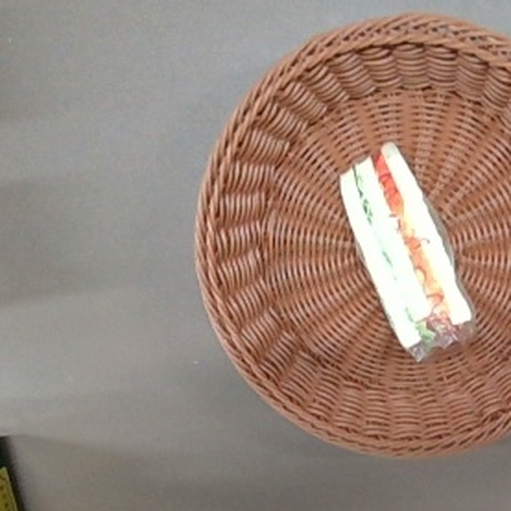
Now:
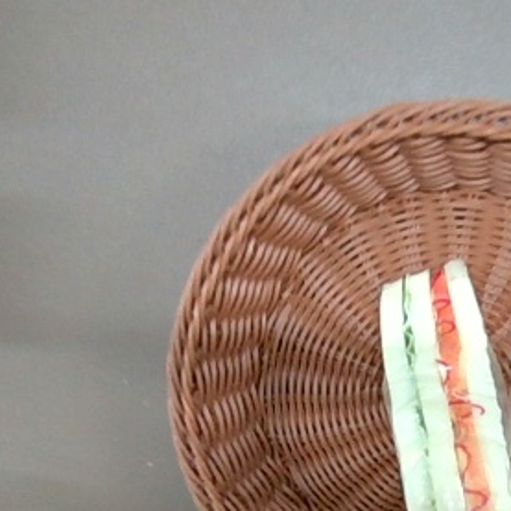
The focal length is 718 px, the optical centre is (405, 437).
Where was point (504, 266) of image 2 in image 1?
[425, 141]
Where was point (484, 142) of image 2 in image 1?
[387, 49]
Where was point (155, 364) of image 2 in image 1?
[183, 282]
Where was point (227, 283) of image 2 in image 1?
[226, 198]
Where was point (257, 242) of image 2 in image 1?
[241, 163]
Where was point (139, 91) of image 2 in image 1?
[125, 72]
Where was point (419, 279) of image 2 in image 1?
[365, 164]
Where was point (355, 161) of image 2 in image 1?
[298, 85]
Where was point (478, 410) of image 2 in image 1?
[425, 241]
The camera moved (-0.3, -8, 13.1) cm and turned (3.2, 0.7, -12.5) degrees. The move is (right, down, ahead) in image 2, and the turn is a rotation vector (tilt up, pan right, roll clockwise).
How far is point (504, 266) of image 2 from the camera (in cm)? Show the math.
Same point in image 1: (425, 141)
Lens distortion: small
Without the rotation = (425, 141) rotated by (-3.2, -0.7, 12.5) degrees = (474, 197)
Shift in y = 197 - 266 = -69 px
Pixels from centre = 197 - 437 = -240 px
Depth = (focal length × move down - pixels from centre × move ahead) / shift = (718 × (-8) - (-240) × 13.1) / (-69) = (-5744 - (-3144)) / (-69) = -2600 / (-69) = 37.7 cm
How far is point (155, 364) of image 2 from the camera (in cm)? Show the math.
Same point in image 1: (183, 282)
Lens distortion: small
Without the rotation = (183, 282) rotated by (-3.2, -0.7, 12.5) degrees = (210, 278)
Shift in y = 278 - 364 = -86 px
Pixels from centre = 278 - 437 = -159 px
Depth = (focal length × move down - pixels from centre × move ahead) / shift = (718 × (-8) - (-159) × 13.1) / (-86) = (-5744 - (-2082.9)) / (-86) = -3661.1 / (-86) = 42.6 cm
